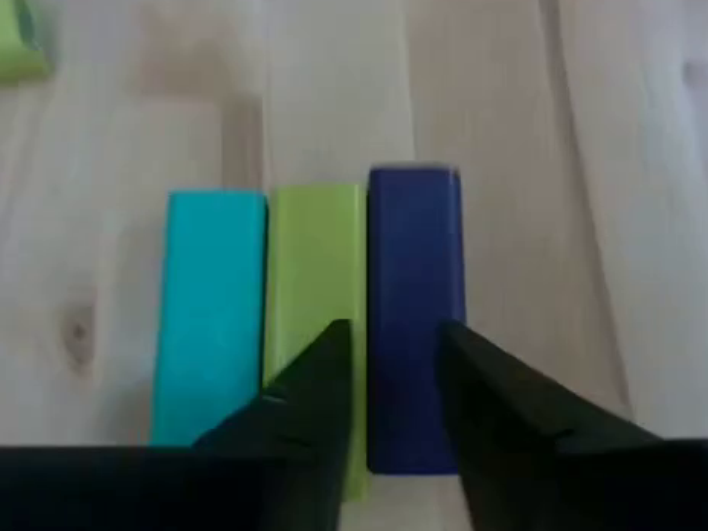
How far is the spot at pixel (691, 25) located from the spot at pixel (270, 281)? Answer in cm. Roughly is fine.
Somewhere around 16 centimeters.
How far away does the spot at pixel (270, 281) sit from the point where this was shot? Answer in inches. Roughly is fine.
Its depth is about 5 inches.
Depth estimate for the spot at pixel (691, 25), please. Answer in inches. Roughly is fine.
6 inches.
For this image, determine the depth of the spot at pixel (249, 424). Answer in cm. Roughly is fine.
Estimated at 6 centimeters.
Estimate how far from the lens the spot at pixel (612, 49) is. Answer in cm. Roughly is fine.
Roughly 16 centimeters.
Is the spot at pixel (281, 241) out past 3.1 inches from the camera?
yes
